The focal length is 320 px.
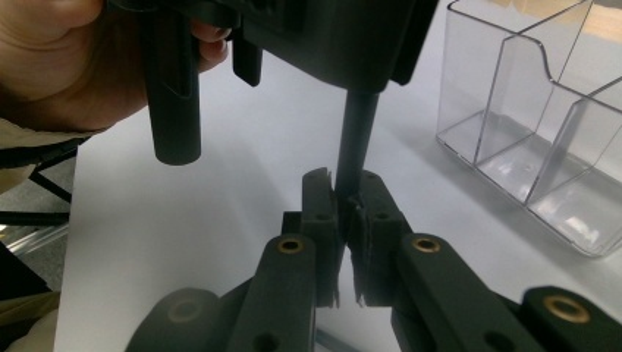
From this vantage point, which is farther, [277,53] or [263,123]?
[263,123]

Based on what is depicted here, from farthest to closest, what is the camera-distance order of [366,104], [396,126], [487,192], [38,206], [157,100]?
[38,206]
[396,126]
[487,192]
[157,100]
[366,104]

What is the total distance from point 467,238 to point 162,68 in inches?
7.28

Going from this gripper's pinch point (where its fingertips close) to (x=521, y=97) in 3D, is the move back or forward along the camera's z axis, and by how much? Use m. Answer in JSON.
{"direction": "forward", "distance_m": 0.047}

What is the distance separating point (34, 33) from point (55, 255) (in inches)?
56.28

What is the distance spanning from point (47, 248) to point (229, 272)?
1.419 m

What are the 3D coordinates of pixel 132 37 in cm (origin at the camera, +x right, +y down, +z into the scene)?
(-8.5, -6.6, 15.1)

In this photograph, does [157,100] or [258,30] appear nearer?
[258,30]

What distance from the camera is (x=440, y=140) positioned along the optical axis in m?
0.244

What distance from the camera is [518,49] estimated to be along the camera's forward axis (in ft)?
0.489

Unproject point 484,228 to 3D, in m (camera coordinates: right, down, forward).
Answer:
(0.106, 0.032, 0.193)

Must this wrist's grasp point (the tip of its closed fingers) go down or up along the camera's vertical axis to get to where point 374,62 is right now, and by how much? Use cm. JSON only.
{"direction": "up", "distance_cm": 2.8}

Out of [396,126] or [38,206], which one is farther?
[38,206]

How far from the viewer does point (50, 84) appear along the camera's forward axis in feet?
0.455

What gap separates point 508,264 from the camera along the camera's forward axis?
6.92 inches

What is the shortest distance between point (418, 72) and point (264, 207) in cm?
20.3

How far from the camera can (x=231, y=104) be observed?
1.135 feet

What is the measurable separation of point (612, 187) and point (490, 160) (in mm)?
65

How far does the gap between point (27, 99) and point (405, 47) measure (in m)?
0.168

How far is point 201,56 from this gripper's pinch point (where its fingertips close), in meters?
0.093

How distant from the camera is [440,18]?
1.226 feet

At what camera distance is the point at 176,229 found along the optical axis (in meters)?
0.244

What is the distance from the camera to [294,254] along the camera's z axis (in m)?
0.065

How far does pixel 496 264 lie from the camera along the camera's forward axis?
17.7cm

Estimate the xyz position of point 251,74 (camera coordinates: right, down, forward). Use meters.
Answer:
(-0.026, -0.044, 0.139)

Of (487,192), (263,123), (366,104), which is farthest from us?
(263,123)

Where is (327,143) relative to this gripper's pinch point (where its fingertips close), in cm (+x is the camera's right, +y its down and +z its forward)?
(0.6, -3.4, 16.0)
